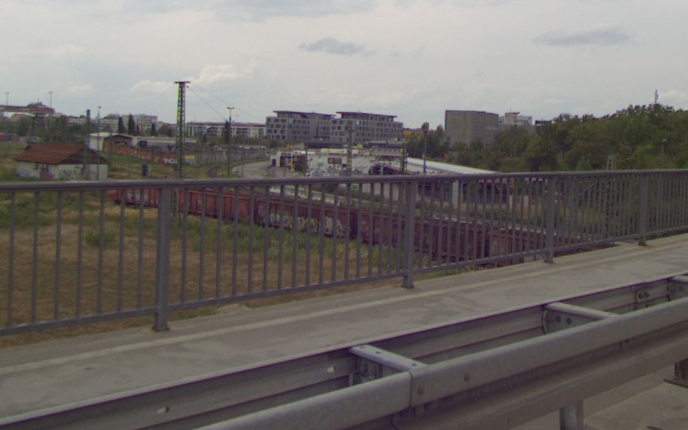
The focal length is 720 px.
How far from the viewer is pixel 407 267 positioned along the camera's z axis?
53699 mm

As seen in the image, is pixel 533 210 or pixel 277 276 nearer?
pixel 533 210

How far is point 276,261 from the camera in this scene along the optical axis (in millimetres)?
53891

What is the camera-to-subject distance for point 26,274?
4732cm

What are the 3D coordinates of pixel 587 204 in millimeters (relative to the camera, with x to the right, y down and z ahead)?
(2890, -125, 8485)

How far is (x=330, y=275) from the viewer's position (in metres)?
50.4

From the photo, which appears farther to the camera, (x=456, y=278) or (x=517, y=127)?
(x=517, y=127)

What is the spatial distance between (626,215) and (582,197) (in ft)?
3.61

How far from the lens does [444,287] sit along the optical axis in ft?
154

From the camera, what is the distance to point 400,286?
47.1 meters

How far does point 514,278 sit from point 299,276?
14.6 meters

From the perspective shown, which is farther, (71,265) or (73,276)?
(71,265)

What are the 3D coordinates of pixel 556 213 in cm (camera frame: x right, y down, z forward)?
(239, -1, 803)

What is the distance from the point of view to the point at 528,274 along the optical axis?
52.3 m

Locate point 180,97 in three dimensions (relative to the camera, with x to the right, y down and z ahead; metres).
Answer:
(-15.59, -10.88, 67.90)

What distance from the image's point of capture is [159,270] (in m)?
49.9

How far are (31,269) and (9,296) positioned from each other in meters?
8.42

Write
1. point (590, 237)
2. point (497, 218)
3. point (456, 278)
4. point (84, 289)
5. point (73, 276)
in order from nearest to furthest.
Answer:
point (497, 218), point (590, 237), point (84, 289), point (73, 276), point (456, 278)

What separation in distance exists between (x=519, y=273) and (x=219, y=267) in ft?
69.0

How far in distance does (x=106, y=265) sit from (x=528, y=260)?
47.2m

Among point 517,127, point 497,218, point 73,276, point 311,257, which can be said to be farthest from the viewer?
point 517,127

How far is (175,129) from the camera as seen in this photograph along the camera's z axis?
6813cm

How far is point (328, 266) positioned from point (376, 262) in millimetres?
3674
